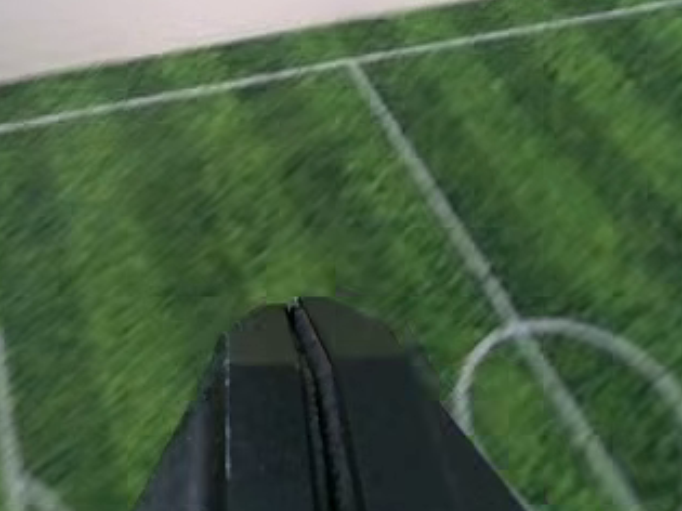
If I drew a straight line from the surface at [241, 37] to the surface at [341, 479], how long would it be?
about 13.3 cm

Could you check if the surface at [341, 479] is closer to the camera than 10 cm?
yes

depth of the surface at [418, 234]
about 14.3 cm

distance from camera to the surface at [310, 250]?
about 13.9 cm

